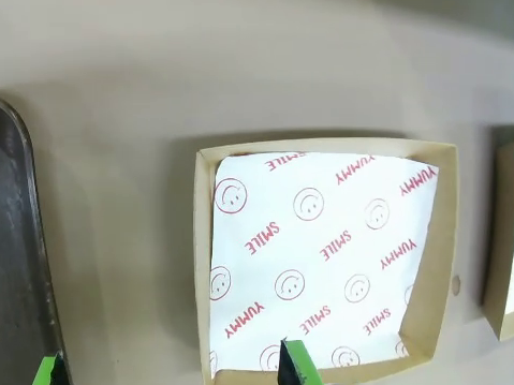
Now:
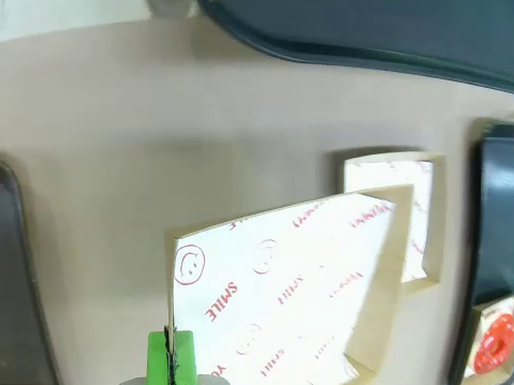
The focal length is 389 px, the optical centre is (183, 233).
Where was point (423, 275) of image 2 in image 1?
out of view
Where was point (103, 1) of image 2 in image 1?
out of view
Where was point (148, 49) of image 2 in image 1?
out of view
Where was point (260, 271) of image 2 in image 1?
moved
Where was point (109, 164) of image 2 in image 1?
[196, 115]
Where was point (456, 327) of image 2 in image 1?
out of view
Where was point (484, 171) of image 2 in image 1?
out of view
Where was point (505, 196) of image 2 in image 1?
out of view
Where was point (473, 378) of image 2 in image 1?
out of view
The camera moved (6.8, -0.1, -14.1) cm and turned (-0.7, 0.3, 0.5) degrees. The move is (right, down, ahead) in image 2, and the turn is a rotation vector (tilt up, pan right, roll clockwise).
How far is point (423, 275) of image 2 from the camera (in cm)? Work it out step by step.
Same point in image 1: out of view, so can't triangulate
Estimated depth ≈ 37.9 cm
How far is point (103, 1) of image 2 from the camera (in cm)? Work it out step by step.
Same point in image 1: out of view, so can't triangulate
Estimated depth ≈ 29.2 cm
